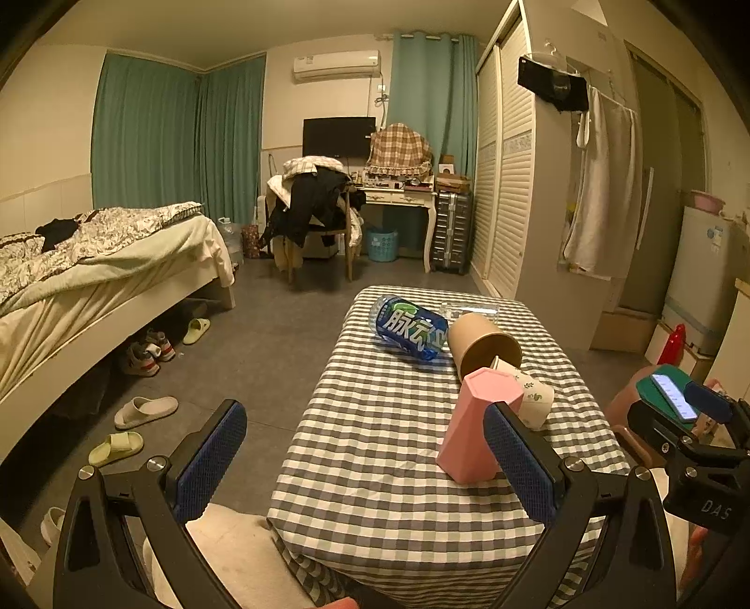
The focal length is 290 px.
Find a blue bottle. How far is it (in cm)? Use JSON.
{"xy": [410, 326], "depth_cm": 38.8}
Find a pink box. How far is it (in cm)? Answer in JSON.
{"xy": [467, 459], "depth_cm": 21.2}
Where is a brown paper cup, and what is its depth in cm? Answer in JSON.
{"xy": [475, 339], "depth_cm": 31.2}
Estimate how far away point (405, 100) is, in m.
2.14
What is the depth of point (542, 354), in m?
0.41
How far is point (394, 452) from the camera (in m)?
0.26
